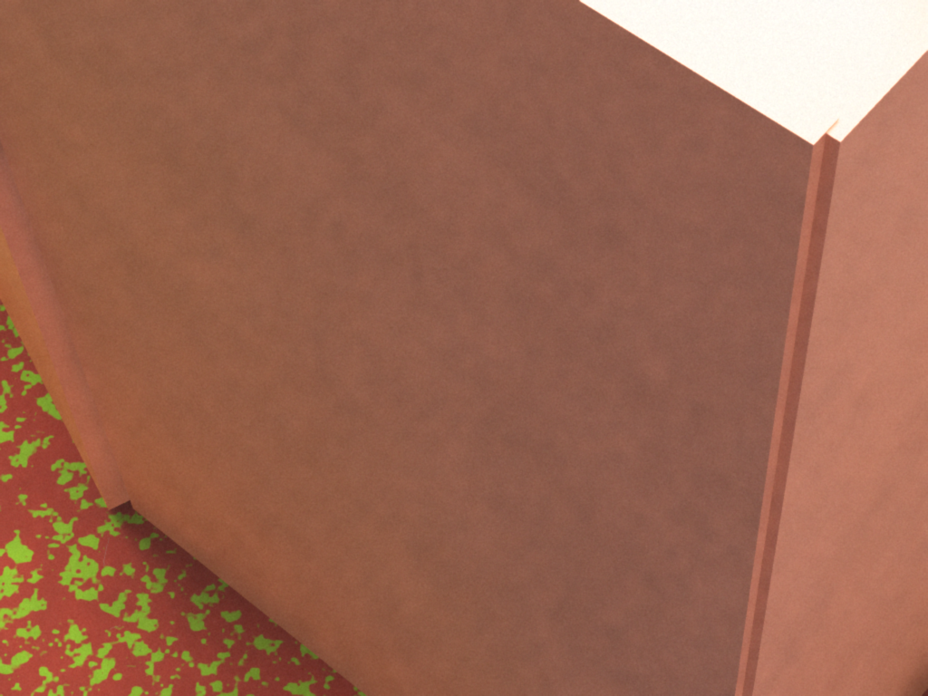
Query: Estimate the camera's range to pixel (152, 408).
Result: approx. 89.2 centimetres
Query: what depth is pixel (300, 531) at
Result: approx. 87.0 centimetres
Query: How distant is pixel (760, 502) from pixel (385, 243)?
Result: approx. 12.8 centimetres
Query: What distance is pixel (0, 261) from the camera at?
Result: approx. 93.9 centimetres
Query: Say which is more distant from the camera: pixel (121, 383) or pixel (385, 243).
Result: pixel (121, 383)
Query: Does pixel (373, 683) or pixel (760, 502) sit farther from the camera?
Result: pixel (373, 683)
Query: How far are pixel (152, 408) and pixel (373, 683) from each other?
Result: approx. 15.6 centimetres
